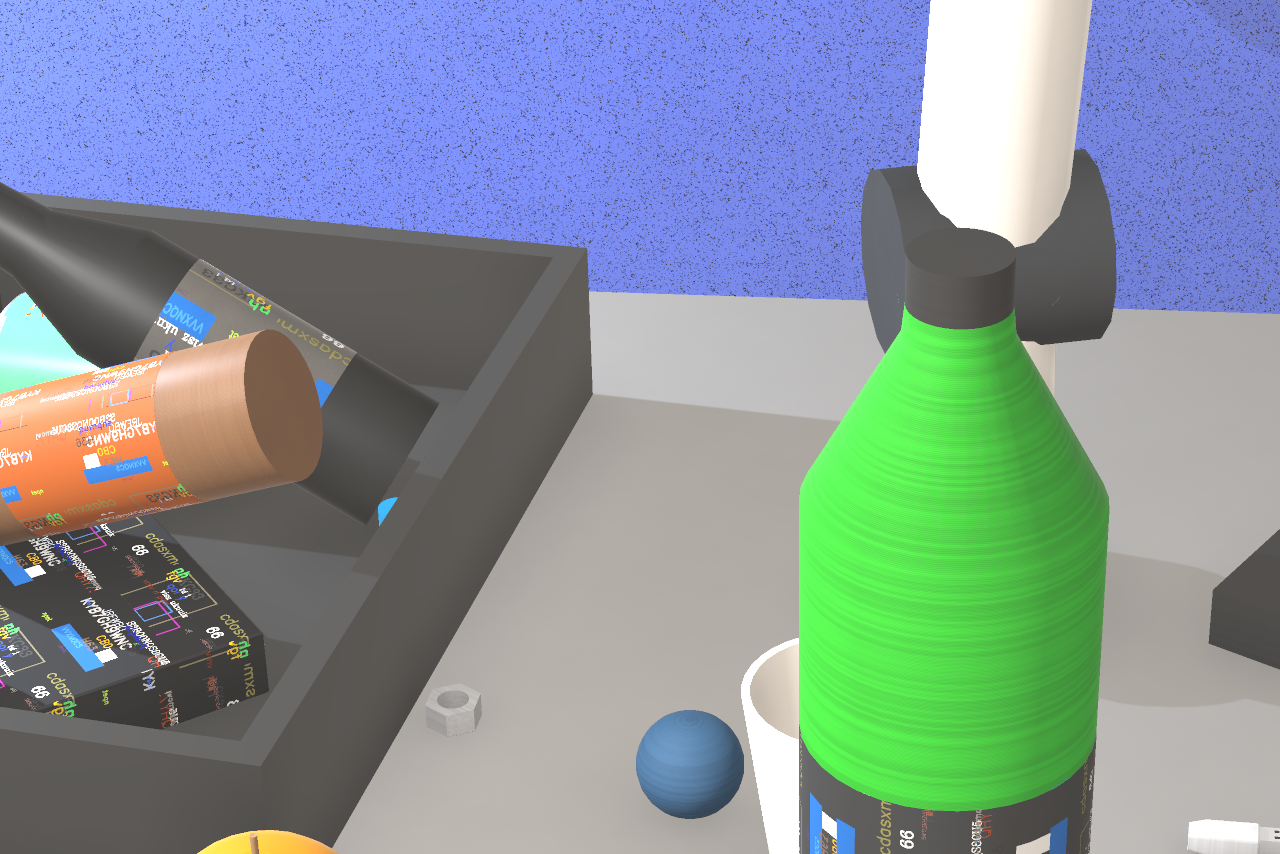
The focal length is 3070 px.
Measured from the camera, the nut at pixel (453, 710) is 1174 millimeters away.
Between the point at (312, 481) and the bottle at pixel (951, 588), the one closer to the camera is the bottle at pixel (951, 588).
Of the point at (903, 705) and the plug at pixel (1232, 838), the camera is closer to the point at (903, 705).
The actual distance between the plug at pixel (1232, 838) and the nut at pixel (453, 710) is close to 297 millimeters.
